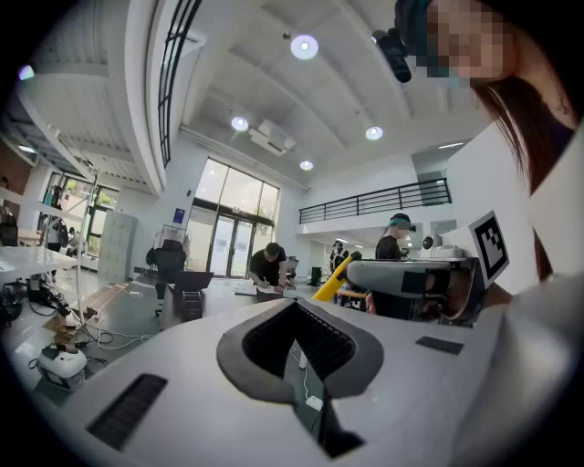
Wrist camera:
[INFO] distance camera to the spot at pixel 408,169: 3.62 m.
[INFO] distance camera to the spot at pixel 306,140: 4.97 m.
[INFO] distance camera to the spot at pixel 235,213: 5.02 m.
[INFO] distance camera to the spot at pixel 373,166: 4.54 m.
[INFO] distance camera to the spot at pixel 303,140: 4.98 m.
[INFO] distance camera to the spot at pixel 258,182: 5.79 m.
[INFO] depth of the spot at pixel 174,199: 3.36 m.
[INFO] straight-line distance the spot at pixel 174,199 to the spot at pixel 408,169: 7.56 m.
